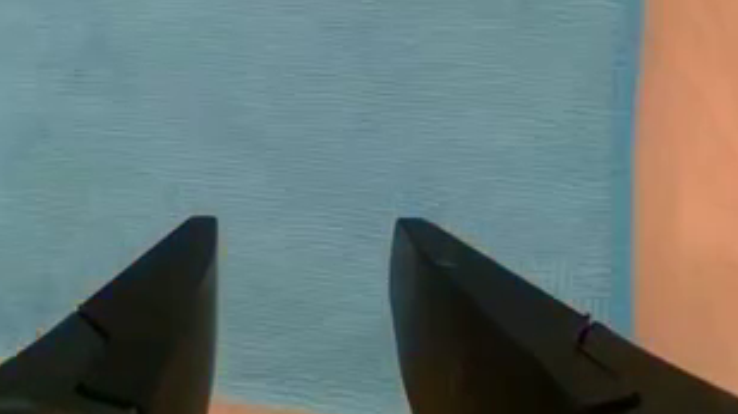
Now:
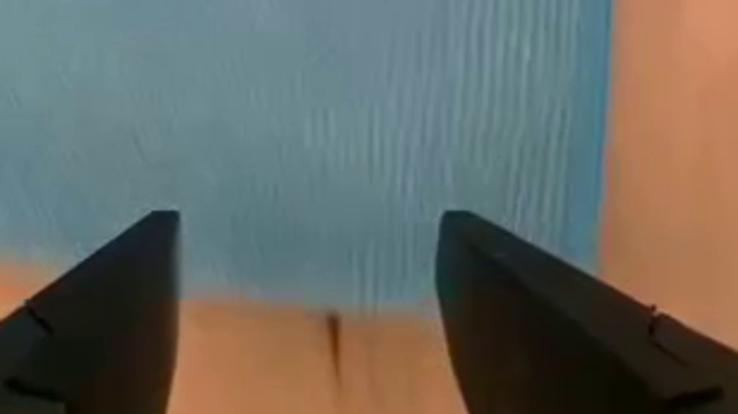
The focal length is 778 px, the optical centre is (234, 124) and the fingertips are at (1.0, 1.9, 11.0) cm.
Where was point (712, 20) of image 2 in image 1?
[697, 221]
